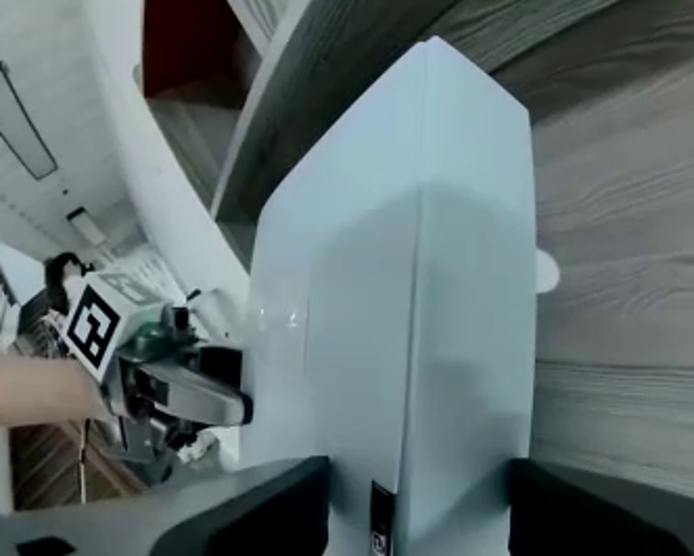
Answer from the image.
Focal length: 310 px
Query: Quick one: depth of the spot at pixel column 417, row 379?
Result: Roughly 7.2 cm.
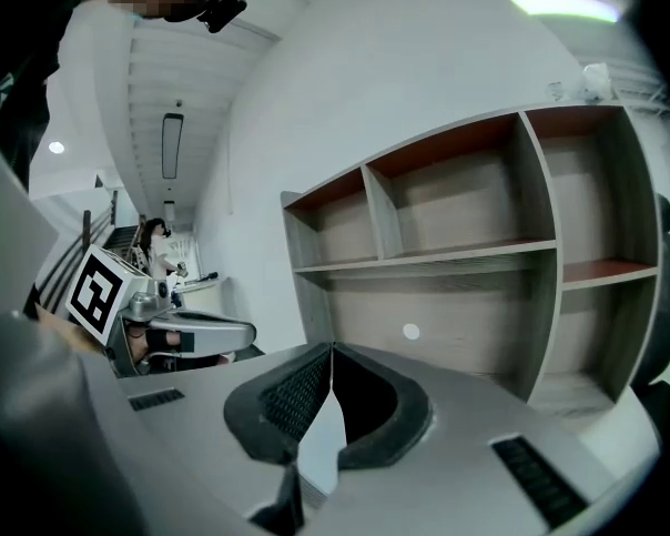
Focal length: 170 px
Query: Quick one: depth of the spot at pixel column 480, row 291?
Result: Roughly 32.2 cm.
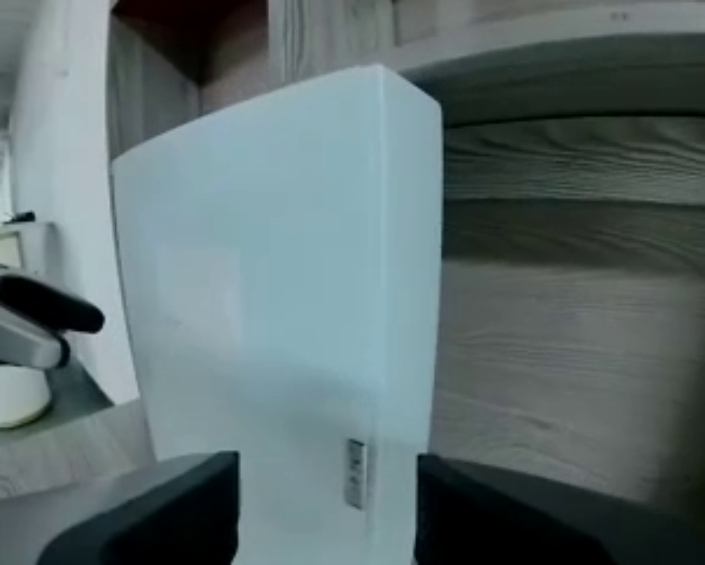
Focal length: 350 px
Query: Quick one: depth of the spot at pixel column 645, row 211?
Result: Roughly 19.6 cm.
